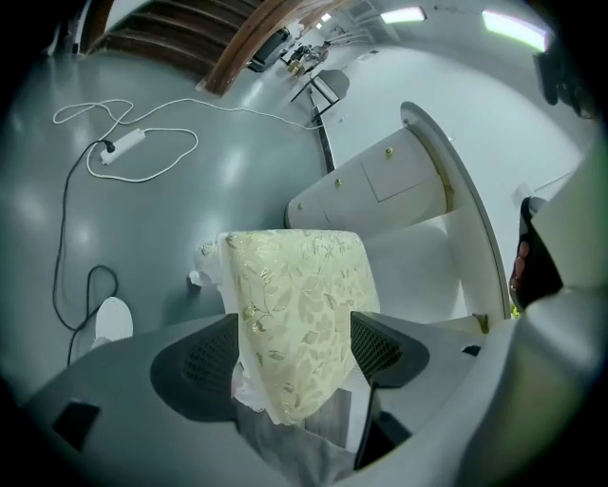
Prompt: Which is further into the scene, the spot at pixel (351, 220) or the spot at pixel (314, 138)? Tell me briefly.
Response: The spot at pixel (314, 138) is more distant.

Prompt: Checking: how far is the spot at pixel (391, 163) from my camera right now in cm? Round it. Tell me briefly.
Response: It's 40 cm away.

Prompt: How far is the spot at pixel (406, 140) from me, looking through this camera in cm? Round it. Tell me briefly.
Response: Estimated at 36 cm.

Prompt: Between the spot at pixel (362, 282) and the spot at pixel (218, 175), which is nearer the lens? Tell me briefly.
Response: Looks like the spot at pixel (362, 282).

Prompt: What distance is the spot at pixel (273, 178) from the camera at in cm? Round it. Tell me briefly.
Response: 83 cm.

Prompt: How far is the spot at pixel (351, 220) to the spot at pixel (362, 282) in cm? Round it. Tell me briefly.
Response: I'd say 33 cm.

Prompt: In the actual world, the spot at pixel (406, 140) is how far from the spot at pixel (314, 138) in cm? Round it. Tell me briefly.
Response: It's about 160 cm.

